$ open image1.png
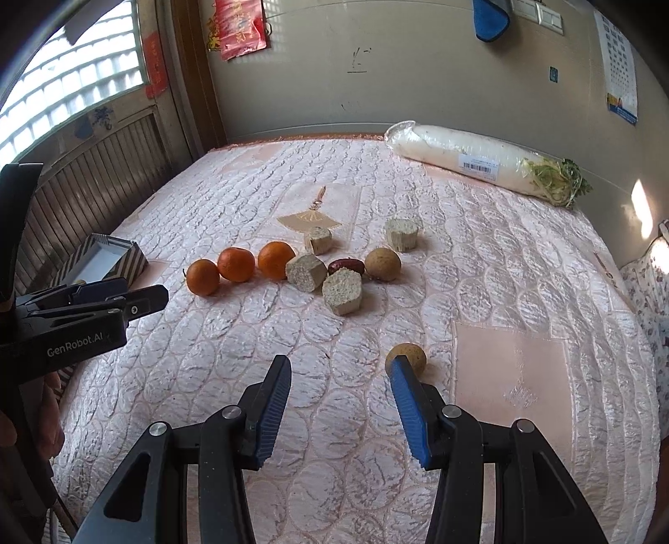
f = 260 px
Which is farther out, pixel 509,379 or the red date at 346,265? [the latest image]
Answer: the red date at 346,265
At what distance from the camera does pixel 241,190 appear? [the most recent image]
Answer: 35.4 cm
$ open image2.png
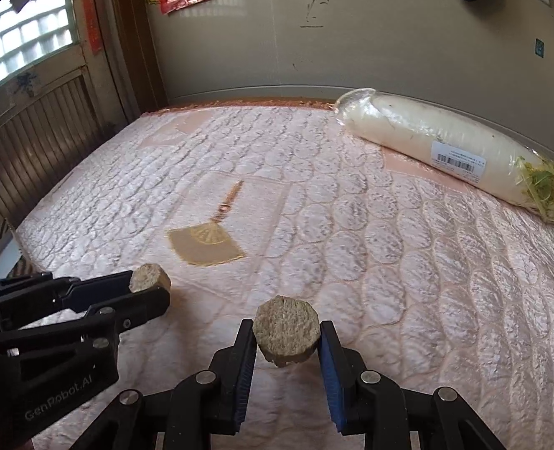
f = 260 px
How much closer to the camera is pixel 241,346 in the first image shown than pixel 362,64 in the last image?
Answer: 31.8 cm
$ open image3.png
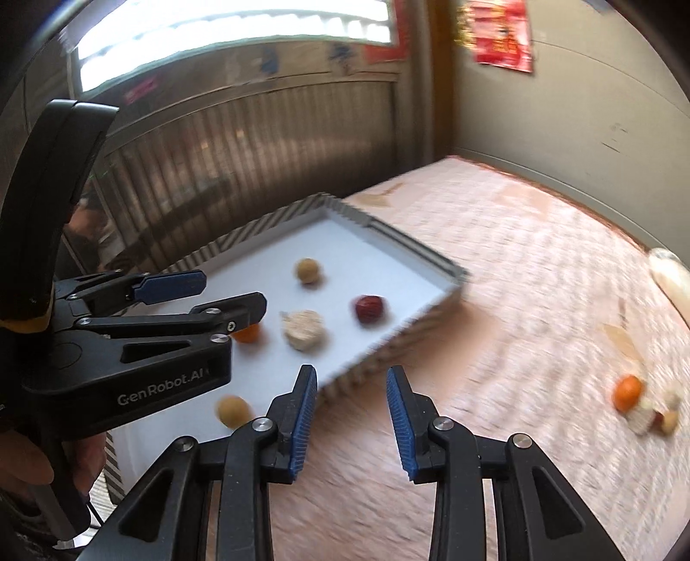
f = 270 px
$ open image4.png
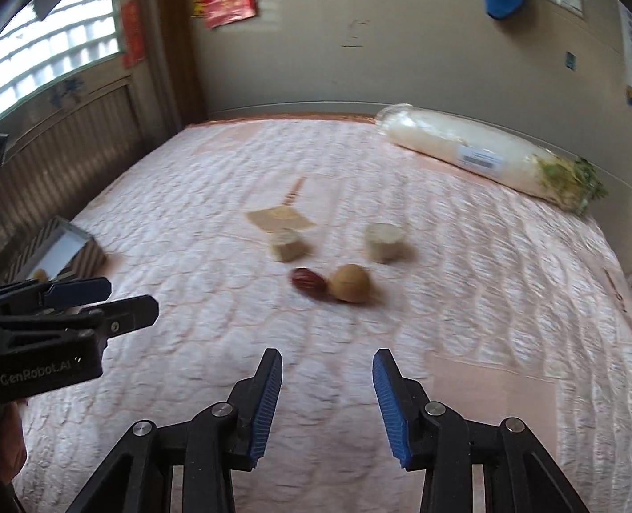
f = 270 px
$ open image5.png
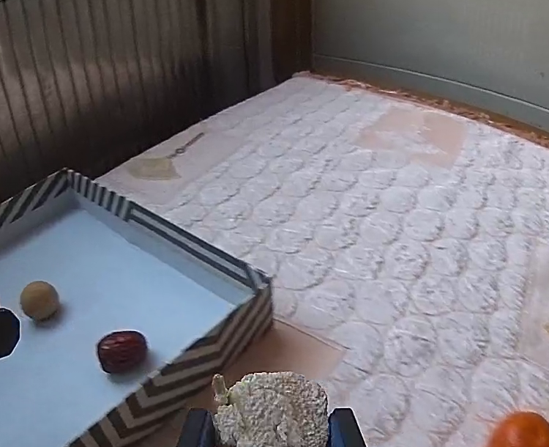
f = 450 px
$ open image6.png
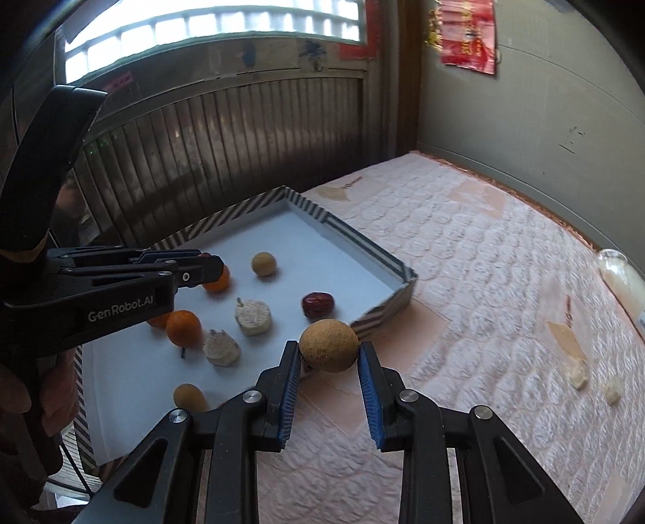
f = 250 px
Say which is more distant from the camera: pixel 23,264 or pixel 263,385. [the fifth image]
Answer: pixel 23,264
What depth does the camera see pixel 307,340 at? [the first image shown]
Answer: 17.9 cm
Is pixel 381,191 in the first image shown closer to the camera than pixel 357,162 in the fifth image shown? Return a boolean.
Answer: true
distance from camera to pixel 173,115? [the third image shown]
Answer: 23.1 cm
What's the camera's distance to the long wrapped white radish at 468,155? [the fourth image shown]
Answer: 29.3 cm
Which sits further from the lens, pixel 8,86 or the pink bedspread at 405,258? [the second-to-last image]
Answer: pixel 8,86
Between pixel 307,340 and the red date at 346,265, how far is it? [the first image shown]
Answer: 6.6 cm
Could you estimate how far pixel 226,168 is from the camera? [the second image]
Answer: 28.0 cm
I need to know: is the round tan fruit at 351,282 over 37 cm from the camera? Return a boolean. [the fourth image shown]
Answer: false
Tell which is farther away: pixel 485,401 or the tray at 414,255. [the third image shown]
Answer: the tray at 414,255
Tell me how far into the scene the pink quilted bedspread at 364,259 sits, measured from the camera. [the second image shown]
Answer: 17.2 cm
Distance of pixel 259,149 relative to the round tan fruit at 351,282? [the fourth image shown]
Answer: 31.5 cm
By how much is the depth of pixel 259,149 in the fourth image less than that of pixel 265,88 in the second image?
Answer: 21.1 cm
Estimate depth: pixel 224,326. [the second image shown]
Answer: 14.5 cm
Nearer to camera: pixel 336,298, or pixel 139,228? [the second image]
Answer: pixel 336,298
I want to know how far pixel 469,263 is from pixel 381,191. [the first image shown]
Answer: 15.6 cm
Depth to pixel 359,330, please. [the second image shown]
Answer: 13.5 cm
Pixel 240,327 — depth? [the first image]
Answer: 19.1 cm
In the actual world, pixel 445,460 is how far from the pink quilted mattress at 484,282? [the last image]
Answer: 24.7 cm
